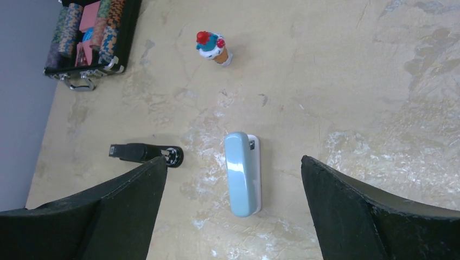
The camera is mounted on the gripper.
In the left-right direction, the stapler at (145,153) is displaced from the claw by 0.126 m to the left.
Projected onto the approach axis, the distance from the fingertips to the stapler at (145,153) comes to 0.130 m.
